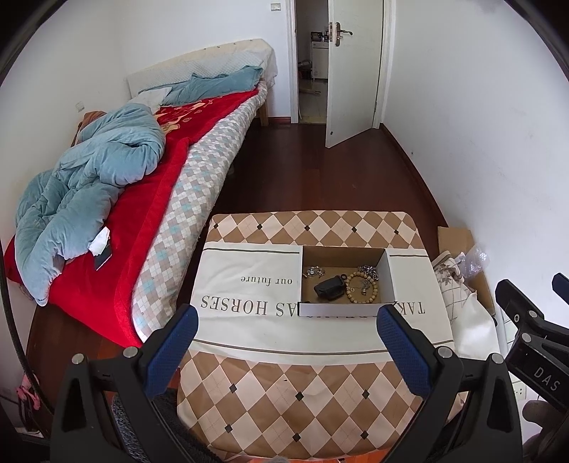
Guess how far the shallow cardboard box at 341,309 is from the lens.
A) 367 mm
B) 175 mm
A) 367 mm
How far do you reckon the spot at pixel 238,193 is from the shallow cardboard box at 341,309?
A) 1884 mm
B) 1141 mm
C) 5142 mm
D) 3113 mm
B) 1141 mm
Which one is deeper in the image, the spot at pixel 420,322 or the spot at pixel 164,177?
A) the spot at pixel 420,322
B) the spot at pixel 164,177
B) the spot at pixel 164,177
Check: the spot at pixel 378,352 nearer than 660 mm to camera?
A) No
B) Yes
B) Yes
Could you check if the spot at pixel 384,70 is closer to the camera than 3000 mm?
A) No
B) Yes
B) Yes
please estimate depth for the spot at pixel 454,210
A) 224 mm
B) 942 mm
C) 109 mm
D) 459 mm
B) 942 mm
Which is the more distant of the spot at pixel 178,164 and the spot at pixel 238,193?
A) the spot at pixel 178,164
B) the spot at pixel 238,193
B) the spot at pixel 238,193
